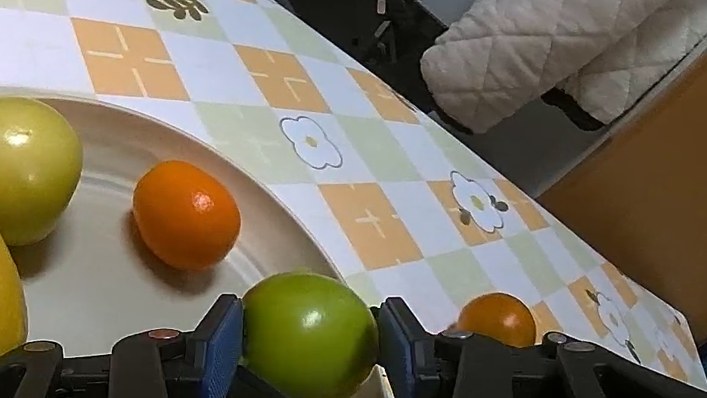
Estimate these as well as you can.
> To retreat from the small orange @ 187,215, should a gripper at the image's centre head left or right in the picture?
right
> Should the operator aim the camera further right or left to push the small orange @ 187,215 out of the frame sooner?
right
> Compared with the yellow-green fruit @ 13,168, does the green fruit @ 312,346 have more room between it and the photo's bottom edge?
no
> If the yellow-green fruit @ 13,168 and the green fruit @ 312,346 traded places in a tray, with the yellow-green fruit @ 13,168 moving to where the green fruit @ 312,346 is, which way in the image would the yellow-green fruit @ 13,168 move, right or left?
right
